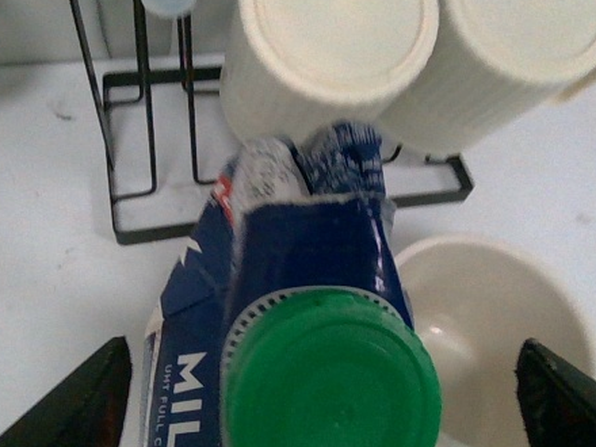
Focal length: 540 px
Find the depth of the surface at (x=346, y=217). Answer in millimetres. 81 mm
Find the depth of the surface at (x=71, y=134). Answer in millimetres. 337 mm
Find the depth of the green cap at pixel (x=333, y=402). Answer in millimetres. 68 mm
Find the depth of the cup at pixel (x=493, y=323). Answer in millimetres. 267 mm
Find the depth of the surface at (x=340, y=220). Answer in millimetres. 81 mm
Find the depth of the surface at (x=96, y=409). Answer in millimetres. 80 mm
